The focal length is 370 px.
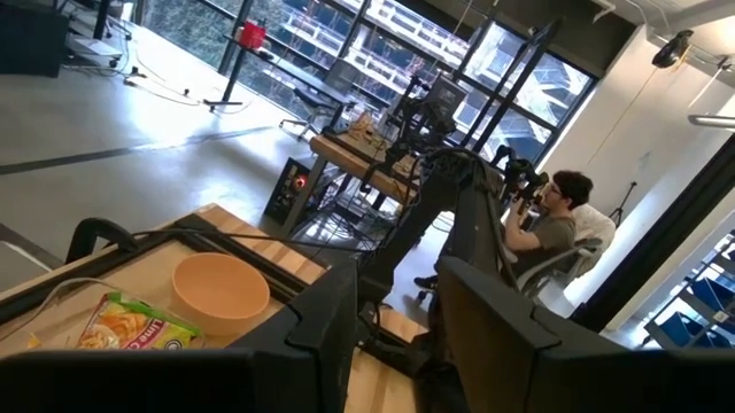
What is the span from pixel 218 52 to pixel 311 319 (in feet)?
17.05

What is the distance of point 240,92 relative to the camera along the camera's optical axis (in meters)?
4.60

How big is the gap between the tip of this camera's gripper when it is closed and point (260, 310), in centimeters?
50.2

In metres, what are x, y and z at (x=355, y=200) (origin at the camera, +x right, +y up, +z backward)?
(-0.122, 0.084, -3.153)

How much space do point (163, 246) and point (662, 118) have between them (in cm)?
475.9

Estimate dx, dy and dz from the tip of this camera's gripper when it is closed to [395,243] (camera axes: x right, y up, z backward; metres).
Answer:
(0.032, -0.036, -0.503)

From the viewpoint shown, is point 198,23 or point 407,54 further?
point 198,23

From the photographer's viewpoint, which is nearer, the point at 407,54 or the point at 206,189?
the point at 206,189

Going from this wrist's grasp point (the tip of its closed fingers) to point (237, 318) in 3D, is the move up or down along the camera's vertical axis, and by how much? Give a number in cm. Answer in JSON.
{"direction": "down", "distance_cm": 13.5}

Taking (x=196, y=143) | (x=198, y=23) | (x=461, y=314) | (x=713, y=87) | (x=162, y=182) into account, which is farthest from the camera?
(x=198, y=23)

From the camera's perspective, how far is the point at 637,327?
4098 millimetres

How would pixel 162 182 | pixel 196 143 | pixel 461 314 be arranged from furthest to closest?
1. pixel 196 143
2. pixel 162 182
3. pixel 461 314

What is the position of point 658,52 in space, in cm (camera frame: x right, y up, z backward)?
(293.2, 160.5, -373.6)

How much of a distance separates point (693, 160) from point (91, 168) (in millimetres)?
5115

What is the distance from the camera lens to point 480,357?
0.256ft

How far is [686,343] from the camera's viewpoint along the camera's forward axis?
3619 mm

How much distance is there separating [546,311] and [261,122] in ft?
16.03

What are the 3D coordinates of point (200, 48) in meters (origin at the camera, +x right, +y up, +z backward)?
(-2.086, 1.989, -4.549)

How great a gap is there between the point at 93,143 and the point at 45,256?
1192 millimetres

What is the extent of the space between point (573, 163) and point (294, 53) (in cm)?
342.0

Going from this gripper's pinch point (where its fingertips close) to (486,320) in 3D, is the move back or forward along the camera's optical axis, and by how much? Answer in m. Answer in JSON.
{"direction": "back", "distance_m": 0.035}

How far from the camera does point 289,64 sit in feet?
14.14

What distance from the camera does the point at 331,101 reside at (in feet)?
14.13

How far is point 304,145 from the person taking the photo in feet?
15.21

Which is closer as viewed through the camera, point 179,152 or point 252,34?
point 179,152

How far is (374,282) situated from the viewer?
0.66 m

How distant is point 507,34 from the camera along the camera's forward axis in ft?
13.48
